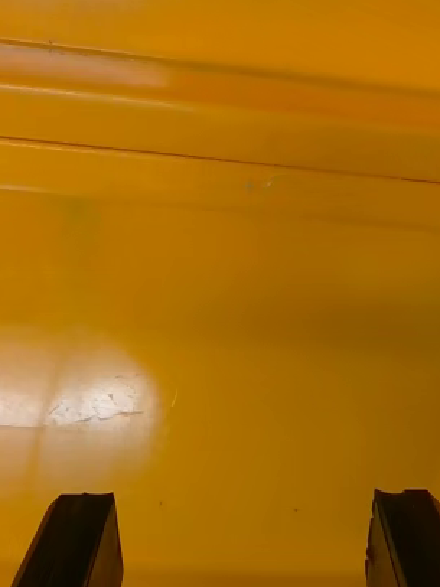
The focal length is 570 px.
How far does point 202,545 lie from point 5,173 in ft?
0.77

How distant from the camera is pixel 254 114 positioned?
0.15 m

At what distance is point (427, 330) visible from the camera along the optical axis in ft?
0.84

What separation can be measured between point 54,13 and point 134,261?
10.0cm

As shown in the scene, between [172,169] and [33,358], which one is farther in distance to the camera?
[33,358]

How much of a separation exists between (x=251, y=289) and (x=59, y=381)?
0.323 feet

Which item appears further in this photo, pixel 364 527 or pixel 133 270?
pixel 364 527

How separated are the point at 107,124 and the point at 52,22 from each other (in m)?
0.07

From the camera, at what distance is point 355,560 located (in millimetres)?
322

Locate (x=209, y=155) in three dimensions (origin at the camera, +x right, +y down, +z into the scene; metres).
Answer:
(-0.003, -0.039, 0.156)

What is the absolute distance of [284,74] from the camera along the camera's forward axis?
0.21m

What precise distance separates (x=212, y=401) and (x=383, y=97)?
0.16 metres

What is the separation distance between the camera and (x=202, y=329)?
0.26 metres

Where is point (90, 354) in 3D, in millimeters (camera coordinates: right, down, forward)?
(-58, 27, 261)

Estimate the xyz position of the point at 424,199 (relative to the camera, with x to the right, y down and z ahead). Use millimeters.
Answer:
(60, -27, 162)

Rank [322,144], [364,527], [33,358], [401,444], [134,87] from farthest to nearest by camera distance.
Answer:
[364,527] > [401,444] > [33,358] > [134,87] > [322,144]

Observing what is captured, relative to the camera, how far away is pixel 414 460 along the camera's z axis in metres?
0.29

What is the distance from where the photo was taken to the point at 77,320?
0.25 metres

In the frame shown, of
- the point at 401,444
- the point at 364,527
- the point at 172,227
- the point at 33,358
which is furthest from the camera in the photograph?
the point at 364,527

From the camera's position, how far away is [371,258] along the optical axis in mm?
241

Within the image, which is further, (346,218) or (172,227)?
(172,227)

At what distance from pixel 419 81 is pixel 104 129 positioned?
126 millimetres

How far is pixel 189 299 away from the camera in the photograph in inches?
9.80
